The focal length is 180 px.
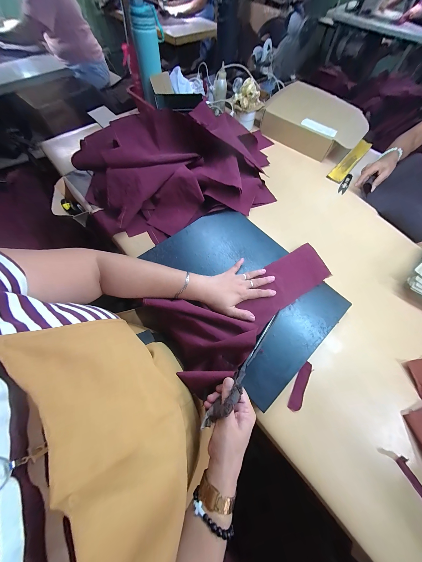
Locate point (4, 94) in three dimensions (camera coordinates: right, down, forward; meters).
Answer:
(-0.984, -0.890, 0.847)

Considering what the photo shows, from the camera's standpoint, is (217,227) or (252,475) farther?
(252,475)

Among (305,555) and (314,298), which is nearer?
(314,298)

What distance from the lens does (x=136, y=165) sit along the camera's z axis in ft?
1.53

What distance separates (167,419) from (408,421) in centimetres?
43.6

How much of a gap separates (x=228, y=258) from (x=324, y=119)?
616 millimetres

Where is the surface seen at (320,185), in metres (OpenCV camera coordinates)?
(0.348, -0.303, 0.564)

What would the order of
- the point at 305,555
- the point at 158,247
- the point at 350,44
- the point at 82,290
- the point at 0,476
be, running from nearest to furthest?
the point at 0,476
the point at 82,290
the point at 158,247
the point at 305,555
the point at 350,44

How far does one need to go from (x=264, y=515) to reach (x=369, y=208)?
1.22 m

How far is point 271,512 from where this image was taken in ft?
2.39

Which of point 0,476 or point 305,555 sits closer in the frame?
point 0,476

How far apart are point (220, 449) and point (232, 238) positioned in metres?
0.40

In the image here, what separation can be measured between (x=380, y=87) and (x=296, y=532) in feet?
8.92

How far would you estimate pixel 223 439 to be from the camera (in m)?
0.25

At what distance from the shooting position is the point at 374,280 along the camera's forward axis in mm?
439

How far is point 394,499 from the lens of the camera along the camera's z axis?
0.28 metres

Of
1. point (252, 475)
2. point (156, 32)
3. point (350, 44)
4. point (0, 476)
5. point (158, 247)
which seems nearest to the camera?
point (0, 476)

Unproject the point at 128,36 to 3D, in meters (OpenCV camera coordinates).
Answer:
(-0.223, -0.658, 0.479)

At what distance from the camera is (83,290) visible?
282mm

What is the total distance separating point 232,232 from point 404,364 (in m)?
0.46

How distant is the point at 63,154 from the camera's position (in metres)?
0.57

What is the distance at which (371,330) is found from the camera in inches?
15.21

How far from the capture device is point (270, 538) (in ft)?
2.18
